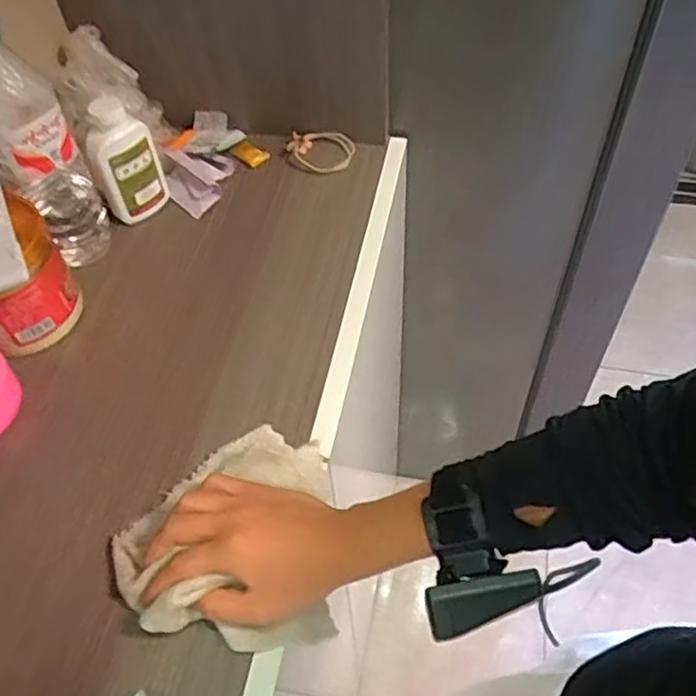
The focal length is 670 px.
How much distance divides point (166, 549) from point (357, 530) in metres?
0.12

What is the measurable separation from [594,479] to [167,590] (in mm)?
261

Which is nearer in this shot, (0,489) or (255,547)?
(255,547)

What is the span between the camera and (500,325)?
1366 mm

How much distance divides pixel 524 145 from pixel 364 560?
0.82m

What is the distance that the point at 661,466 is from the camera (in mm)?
343

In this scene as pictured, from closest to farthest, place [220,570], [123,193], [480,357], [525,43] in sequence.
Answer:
[220,570] → [123,193] → [525,43] → [480,357]

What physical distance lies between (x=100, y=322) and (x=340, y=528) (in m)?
0.32

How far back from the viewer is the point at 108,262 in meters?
0.65

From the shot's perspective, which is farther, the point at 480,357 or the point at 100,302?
the point at 480,357

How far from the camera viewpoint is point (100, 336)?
2.013 ft

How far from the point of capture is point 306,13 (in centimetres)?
64.0

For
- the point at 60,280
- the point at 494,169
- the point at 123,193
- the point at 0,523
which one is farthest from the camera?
the point at 494,169

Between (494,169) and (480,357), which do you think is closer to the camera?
(494,169)

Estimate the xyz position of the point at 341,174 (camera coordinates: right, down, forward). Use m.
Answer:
(-0.007, -0.184, 0.716)

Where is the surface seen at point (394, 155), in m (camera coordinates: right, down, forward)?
(0.053, -0.216, 0.758)

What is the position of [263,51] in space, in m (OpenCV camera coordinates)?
(-0.086, -0.299, 0.680)

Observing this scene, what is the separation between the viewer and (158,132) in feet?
2.32

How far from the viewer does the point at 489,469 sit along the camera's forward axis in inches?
16.07

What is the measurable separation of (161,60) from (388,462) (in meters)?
0.97

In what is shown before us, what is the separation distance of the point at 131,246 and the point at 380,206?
0.26m

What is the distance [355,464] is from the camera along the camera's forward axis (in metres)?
1.46

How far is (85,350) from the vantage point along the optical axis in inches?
23.70
